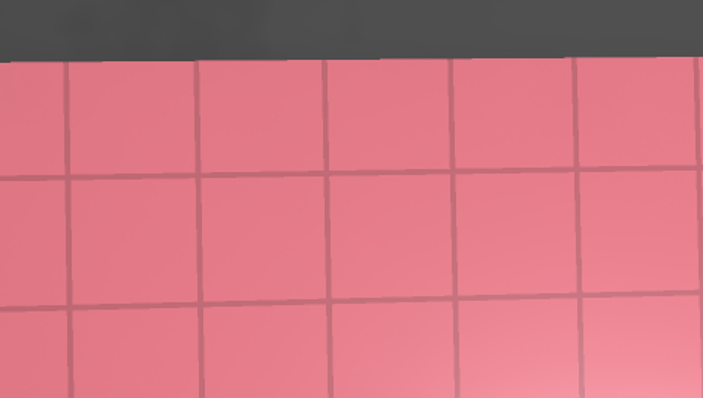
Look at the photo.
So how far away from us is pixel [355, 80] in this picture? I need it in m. 0.153 m or so.
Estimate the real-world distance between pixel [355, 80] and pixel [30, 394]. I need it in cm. Roughly 8.8 cm.
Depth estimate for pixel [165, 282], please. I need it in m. 0.147 m, roughly.
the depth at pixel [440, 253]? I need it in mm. 154 mm from the camera.
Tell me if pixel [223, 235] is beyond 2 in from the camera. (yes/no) yes
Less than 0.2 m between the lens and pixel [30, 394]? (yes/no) yes
